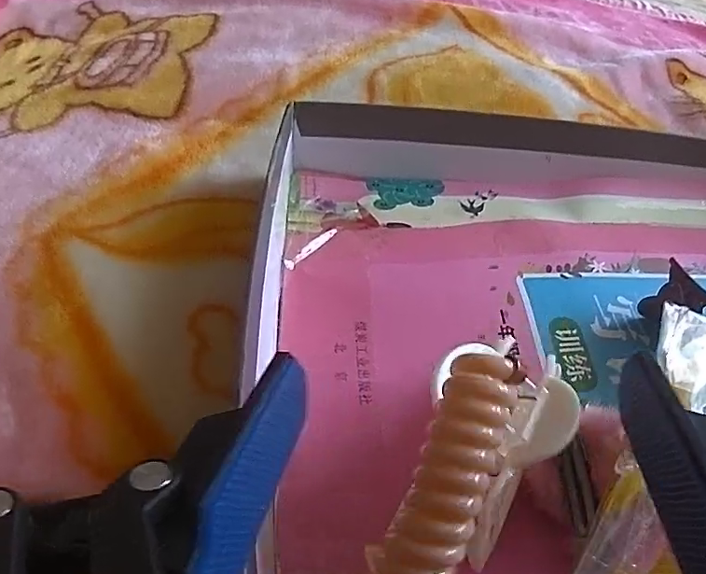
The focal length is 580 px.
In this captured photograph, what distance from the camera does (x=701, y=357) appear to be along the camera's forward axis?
135 mm

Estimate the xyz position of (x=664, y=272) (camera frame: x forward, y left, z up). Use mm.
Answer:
(235, -141, 4)

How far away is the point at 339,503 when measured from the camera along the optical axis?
16.0 centimetres

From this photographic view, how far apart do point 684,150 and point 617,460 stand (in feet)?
0.71

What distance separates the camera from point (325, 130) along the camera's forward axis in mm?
259

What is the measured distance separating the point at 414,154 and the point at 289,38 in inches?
7.10

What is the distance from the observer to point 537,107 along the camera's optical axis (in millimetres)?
347

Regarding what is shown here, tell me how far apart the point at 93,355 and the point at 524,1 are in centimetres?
53.0

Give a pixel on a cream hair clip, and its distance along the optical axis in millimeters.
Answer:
[540,431], 138 millimeters

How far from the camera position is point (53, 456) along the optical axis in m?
0.16

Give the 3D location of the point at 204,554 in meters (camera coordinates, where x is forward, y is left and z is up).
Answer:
(0.071, 0.021, -0.036)

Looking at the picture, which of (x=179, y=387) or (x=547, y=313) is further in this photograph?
(x=547, y=313)

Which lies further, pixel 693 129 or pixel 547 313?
pixel 693 129

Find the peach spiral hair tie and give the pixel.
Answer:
(437, 487)

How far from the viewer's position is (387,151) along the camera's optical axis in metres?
0.27

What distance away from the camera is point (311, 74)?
352mm

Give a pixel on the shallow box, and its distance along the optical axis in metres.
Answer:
(265, 263), 0.189 metres

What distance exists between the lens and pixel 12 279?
0.21m

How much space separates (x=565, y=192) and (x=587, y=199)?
1.2cm

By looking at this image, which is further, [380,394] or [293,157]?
[293,157]
